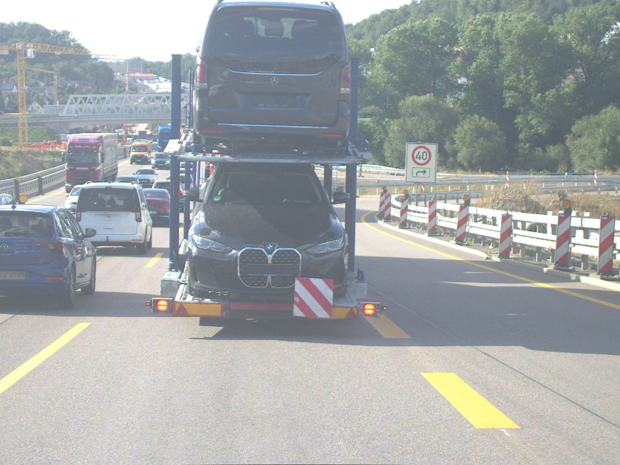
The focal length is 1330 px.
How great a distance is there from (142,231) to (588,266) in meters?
10.8

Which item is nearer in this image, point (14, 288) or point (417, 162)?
point (14, 288)

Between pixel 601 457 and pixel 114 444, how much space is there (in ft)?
9.98

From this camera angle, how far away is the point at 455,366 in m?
12.5

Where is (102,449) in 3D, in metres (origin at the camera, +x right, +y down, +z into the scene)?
(-1.28, 1.33, 8.17)

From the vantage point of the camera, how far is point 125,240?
32619 millimetres

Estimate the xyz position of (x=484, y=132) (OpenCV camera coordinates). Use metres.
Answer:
(6.95, -3.95, 52.88)

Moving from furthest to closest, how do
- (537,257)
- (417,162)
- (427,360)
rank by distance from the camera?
(417,162), (537,257), (427,360)

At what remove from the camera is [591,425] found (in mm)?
9162

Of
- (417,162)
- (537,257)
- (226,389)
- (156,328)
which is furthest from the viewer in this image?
(417,162)

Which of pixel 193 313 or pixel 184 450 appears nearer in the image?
pixel 184 450

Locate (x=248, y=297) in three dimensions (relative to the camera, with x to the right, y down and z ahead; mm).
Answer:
(-744, 778, 16084)

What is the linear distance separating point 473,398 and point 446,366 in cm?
204

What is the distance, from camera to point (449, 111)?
175ft

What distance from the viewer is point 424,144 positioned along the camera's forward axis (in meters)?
53.5

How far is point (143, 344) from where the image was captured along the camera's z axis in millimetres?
14188

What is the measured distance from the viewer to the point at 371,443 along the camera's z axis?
849cm

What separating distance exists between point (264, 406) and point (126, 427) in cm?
132

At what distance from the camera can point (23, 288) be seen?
17.4 meters

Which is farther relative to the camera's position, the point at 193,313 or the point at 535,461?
the point at 193,313

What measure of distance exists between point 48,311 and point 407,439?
10054 millimetres

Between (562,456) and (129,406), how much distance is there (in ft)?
11.2

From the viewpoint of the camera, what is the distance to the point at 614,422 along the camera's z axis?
9.52 m
